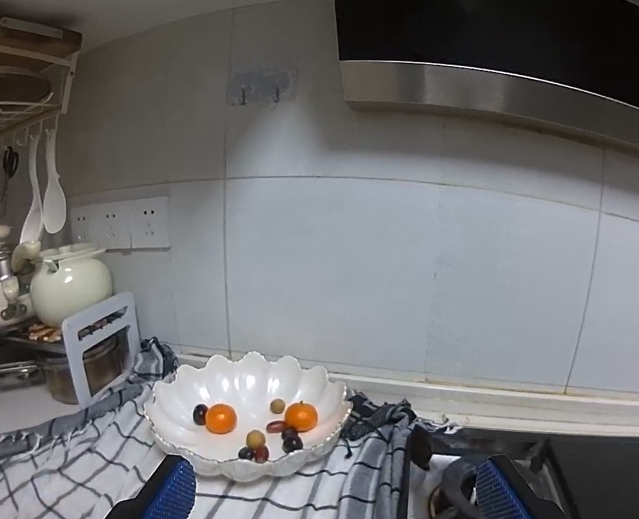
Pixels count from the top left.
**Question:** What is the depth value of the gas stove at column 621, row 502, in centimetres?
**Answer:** Approximately 33.3 cm.

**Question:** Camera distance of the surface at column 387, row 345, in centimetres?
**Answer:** Close to 61.6 cm.

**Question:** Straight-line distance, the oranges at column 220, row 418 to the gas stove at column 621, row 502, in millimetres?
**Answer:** That's roughly 569 mm.

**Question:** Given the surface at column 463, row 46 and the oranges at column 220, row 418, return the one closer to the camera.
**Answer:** The surface at column 463, row 46 is closer.

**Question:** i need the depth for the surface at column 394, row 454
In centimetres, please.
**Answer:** 41.8 cm.

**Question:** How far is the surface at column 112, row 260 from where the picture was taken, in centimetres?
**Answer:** 70.3 cm from the camera.

